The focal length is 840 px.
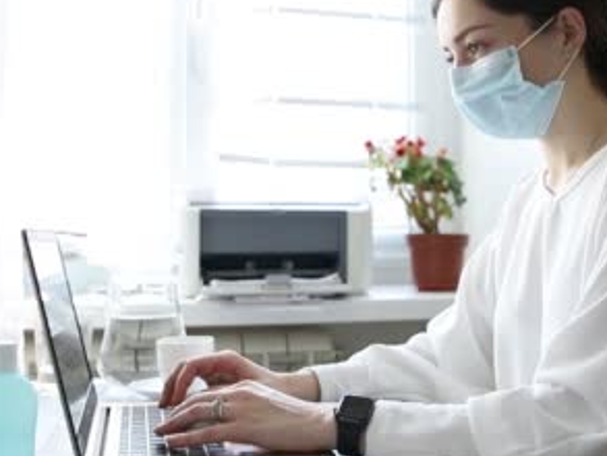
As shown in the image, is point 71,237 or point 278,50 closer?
point 71,237

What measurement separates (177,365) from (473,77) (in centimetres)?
58

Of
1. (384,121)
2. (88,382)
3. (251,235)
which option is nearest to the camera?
(88,382)

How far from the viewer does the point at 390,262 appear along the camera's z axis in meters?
2.31

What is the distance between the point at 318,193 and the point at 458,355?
1049 mm

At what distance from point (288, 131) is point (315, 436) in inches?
55.3

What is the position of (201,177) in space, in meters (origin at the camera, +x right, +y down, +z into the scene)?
(-0.25, -0.13, 2.14)

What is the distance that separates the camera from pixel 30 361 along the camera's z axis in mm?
1797

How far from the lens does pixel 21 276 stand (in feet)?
5.89

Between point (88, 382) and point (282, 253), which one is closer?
point (88, 382)

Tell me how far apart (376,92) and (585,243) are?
139 cm

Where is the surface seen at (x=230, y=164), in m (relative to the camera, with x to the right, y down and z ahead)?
(-0.18, -0.16, 2.18)

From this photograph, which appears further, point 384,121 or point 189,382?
point 384,121

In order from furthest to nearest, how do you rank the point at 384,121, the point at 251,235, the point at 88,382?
the point at 384,121, the point at 251,235, the point at 88,382

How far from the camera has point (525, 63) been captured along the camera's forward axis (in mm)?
1146

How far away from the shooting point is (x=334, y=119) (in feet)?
7.36

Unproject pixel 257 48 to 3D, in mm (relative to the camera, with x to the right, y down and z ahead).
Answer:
(-118, -470, 2199)

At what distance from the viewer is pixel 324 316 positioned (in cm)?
185

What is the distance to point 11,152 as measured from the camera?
186 cm

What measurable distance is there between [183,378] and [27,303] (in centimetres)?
72

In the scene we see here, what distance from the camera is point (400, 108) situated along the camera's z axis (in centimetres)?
230

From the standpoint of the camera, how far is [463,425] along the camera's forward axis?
86cm

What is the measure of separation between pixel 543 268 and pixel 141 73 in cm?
128
